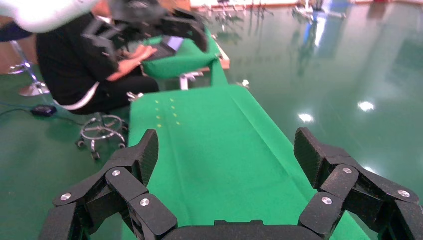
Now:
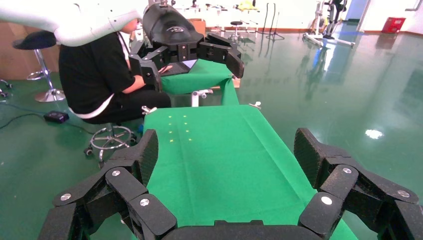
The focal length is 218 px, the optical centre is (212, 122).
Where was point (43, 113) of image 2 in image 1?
[30, 108]
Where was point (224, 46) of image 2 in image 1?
[189, 20]
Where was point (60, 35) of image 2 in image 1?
[21, 20]
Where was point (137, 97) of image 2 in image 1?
[123, 84]
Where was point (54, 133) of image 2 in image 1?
[44, 127]
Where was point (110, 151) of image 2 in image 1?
[102, 141]
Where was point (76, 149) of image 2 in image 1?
[67, 141]
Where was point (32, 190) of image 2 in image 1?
[26, 185]
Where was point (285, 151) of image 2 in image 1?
[274, 128]
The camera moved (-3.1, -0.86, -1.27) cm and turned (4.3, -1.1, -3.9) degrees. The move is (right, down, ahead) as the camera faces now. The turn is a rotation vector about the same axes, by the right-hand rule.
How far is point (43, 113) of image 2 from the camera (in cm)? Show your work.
Match in image 1: (30, 108)
Lens distortion: small
Corrected for the turn = (30, 108) rotated by (-4.3, 1.1, 3.9) degrees = (38, 112)
Shift in x = 38 - 43 = -5 px, too small to triangulate
Depth by eye ~ 182.8 cm
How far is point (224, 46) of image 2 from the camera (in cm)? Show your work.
Match in image 1: (189, 20)
Lens distortion: small
Corrected for the turn = (189, 20) rotated by (-4.3, 1.1, 3.9) degrees = (200, 38)
Shift in x = 200 - 224 = -24 px
Pixels from centre = 200 - 212 = -12 px
Depth = (focal length * move right - pixels from centre * move ahead) / shift = (218 * (-3.1) - (-12) * (-1.27)) / (-24) = (-675.8 - 15.24) / (-24) = -691.04 / (-24) = 28.8 cm
